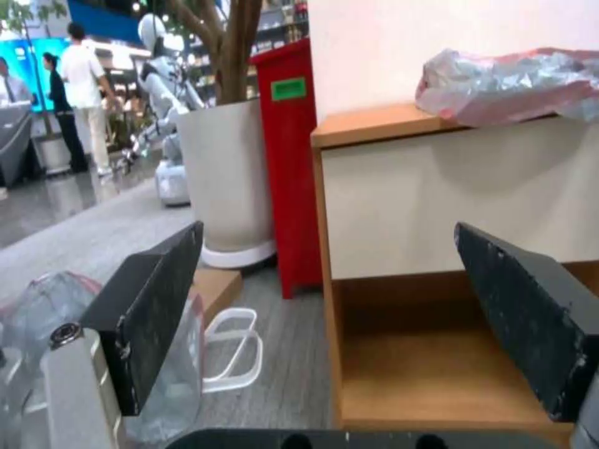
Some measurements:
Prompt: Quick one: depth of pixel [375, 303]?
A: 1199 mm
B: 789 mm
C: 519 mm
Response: B: 789 mm

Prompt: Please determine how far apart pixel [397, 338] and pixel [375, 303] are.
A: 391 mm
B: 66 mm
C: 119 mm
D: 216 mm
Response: C: 119 mm

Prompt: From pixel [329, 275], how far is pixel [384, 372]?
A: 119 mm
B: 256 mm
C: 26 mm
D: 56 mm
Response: B: 256 mm

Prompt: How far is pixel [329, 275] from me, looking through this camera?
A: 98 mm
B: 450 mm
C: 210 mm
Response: B: 450 mm

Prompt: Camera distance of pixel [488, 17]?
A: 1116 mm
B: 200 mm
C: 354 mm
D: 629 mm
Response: D: 629 mm

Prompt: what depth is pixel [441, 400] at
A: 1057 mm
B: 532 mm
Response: B: 532 mm

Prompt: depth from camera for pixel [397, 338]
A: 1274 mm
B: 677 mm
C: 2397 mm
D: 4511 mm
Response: B: 677 mm

